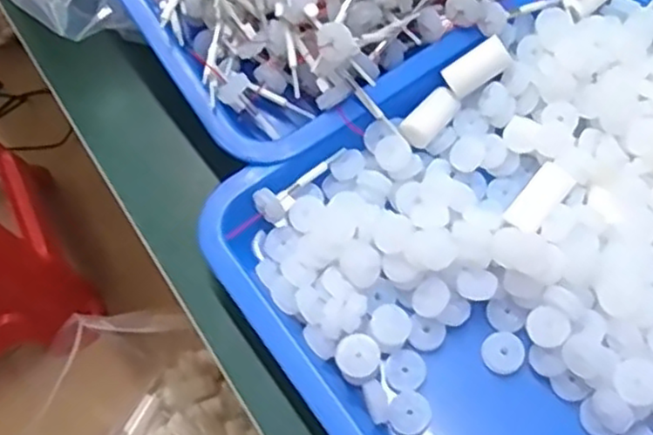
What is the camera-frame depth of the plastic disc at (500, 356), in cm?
35.9
